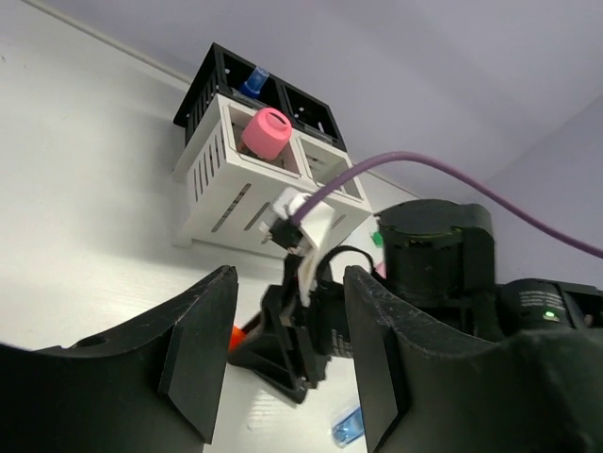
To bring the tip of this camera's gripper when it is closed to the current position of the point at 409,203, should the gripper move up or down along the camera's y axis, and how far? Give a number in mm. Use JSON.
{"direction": "up", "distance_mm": 35}

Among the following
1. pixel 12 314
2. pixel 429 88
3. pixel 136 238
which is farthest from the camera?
pixel 429 88

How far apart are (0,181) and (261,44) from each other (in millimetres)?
445

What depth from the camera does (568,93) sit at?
79.0 centimetres

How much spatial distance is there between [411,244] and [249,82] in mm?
298

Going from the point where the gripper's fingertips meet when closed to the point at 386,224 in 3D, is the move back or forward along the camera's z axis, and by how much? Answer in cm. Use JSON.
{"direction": "forward", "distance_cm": 8.2}

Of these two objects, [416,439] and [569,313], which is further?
[569,313]

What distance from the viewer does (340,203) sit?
39.7 centimetres

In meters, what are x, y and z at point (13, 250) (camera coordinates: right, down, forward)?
(-0.233, 0.015, 0.292)

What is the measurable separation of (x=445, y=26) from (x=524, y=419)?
745 mm

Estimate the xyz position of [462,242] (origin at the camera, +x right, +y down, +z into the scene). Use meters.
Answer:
(0.095, 0.006, 0.222)

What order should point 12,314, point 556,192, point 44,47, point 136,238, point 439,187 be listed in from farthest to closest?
point 439,187, point 556,192, point 44,47, point 136,238, point 12,314

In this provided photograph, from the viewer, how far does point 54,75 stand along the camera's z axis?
1.400ft

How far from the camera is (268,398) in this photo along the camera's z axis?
35.0 cm

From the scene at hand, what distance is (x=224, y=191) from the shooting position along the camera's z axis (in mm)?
342

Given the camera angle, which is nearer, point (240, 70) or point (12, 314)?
point (12, 314)

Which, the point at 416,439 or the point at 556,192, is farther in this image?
the point at 556,192

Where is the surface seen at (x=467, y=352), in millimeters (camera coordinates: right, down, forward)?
(19, 14, 43)

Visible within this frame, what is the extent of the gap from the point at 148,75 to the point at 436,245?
50.7 cm

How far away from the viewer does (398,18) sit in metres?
0.613

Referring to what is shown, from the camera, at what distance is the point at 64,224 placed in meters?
0.330

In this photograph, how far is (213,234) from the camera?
38.8cm

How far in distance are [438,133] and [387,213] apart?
0.666m

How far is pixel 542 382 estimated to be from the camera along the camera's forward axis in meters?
0.032

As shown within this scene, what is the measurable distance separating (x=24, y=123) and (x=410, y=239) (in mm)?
390

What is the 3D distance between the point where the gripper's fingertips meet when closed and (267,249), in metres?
0.286

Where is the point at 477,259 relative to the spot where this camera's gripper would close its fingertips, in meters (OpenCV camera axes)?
(0.112, 0.000, 0.075)
